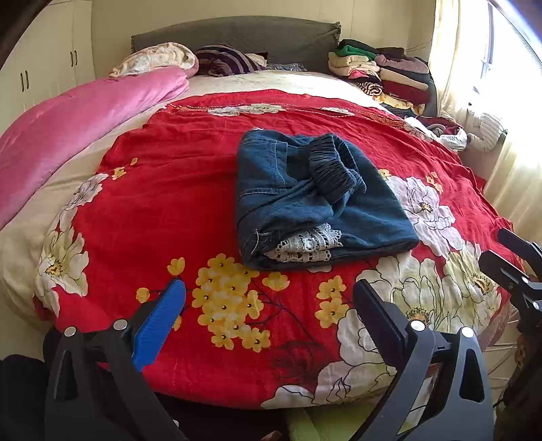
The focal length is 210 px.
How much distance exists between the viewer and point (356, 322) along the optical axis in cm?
15.7

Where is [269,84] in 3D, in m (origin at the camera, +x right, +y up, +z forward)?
(0.001, 0.687, 0.871)

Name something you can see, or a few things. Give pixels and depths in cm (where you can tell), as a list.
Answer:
- pink duvet (67, 125)
- red floral bedspread (162, 203): 23.2 cm

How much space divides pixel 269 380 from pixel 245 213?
14.4cm

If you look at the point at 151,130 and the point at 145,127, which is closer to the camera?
the point at 151,130

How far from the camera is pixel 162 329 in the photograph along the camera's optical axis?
0.078m

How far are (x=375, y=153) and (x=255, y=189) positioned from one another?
0.302 m

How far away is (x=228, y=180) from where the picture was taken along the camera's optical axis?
0.863 ft

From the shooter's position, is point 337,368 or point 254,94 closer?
point 337,368

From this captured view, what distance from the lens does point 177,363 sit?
131mm

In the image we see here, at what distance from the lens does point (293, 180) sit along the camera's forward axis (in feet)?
0.653

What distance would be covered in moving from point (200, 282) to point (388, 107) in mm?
1858

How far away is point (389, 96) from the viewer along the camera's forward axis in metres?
1.284

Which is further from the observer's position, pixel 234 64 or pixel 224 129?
pixel 234 64

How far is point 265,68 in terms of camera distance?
144.4 cm

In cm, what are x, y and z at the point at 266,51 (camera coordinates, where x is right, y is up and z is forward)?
(-2.3, 162.4, 147.6)

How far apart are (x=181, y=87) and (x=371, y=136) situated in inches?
33.13

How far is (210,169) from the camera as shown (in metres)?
0.280
